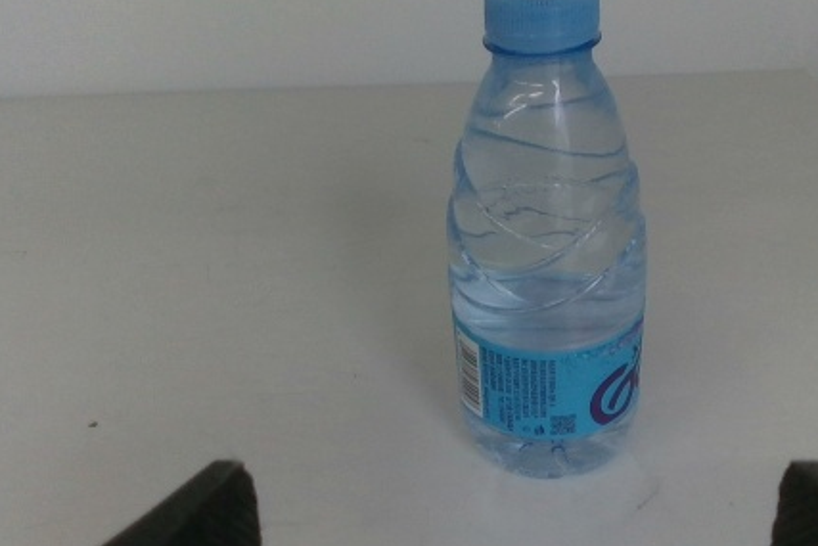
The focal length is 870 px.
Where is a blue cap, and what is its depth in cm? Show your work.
Position in the image: (541, 2)
Edge pixels: (485, 11), (598, 11)
Span in pixels = 598 - 485 = 113 px
Actual span ≈ 3.0 cm
Depth = focal length * actual span / span in pixels = 870 * 3.0 / 113 = 23.1 cm
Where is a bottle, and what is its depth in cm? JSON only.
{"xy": [545, 223], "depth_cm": 24.9}
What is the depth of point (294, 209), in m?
0.470
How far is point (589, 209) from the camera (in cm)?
24.8
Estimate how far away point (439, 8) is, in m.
0.583
